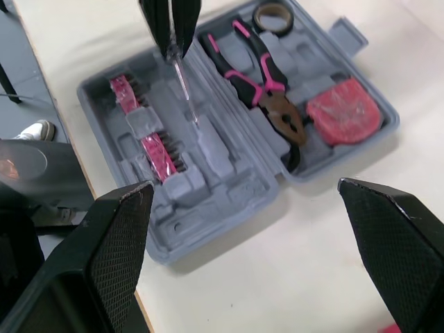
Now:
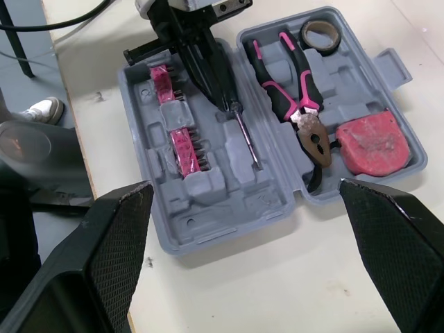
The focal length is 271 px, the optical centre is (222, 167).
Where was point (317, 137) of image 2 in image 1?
[288, 116]
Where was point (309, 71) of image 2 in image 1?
[269, 55]
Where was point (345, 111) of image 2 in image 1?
[311, 86]
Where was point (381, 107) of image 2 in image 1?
[345, 75]
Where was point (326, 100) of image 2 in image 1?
[290, 80]
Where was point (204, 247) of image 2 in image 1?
[195, 248]
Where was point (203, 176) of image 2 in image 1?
[181, 177]
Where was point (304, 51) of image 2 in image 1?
[260, 36]
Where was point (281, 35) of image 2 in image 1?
[234, 24]
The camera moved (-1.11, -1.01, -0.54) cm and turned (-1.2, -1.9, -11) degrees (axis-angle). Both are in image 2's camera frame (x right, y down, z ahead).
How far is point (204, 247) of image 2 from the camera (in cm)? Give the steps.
Match in image 1: (195, 248)
Lens distortion: small
With the camera's turn undone = (195, 248) rotated by (1.2, 1.9, 11) degrees = (190, 236)
Parallax in x = 190 - 204 = -14 px
Pixels from centre = 190 - 222 = -32 px
Depth = (focal length * move right - pixels from centre * move ahead) / parallax = (271 * (-1.11) - (-32) * (-0.54)) / (-14) = (-300.81 - 17.28) / (-14) = -318.09 / (-14) = 22.7 cm
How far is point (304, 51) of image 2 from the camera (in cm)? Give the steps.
Match in image 1: (260, 36)
Lens distortion: small
With the camera's turn undone = (260, 36) rotated by (1.2, 1.9, 11) degrees = (295, 39)
Parallax in y = 39 - 51 = -12 px
Pixels from centre = 39 - 167 = -128 px
Depth = (focal length * move down - pixels from centre * move ahead) / parallax = (271 * (-1.01) - (-128) * (-0.54)) / (-12) = (-273.71 - 69.12) / (-12) = -342.83 / (-12) = 28.6 cm
